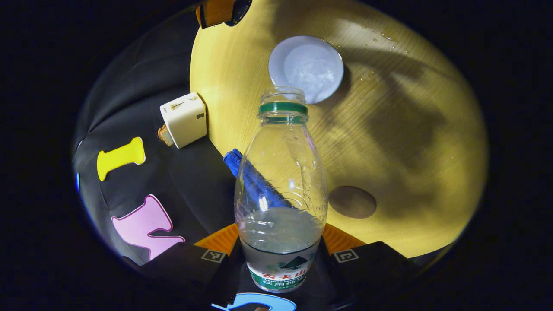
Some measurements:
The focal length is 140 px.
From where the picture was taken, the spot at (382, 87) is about 8.5 centimetres away.
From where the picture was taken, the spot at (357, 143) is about 14.2 centimetres away.
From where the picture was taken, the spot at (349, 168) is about 16.8 centimetres away.
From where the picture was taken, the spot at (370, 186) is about 15.5 centimetres away.
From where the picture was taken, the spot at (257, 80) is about 18.6 centimetres away.
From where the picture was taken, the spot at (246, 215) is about 7.8 centimetres away.
